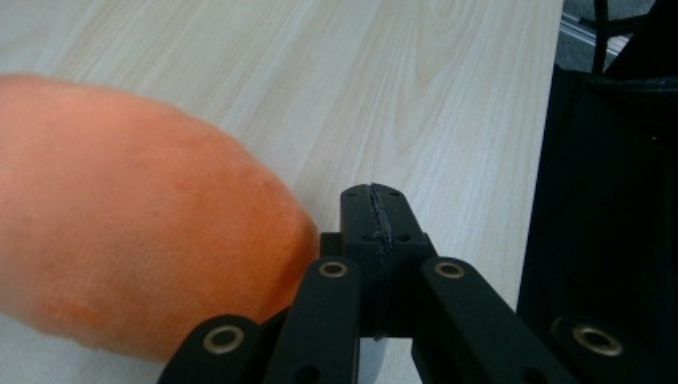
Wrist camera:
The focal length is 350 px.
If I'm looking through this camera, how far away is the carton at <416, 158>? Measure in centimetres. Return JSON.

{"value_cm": null}

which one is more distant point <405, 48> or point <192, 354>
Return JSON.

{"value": "point <405, 48>"}

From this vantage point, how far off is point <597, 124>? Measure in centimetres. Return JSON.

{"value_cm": 30.2}

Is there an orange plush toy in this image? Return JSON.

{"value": true}

